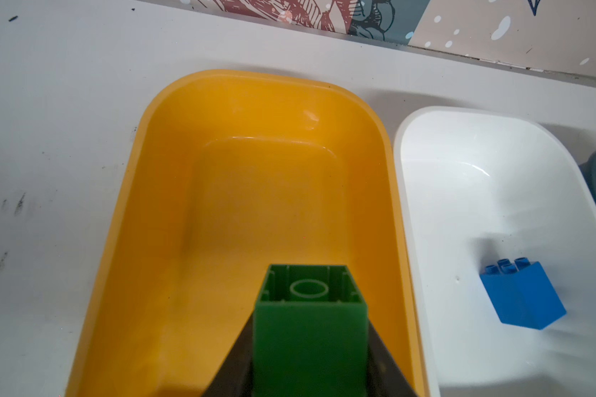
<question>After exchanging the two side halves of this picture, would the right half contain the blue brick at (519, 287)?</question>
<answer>no</answer>
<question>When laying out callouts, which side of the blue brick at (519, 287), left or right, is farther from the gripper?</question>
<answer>right</answer>
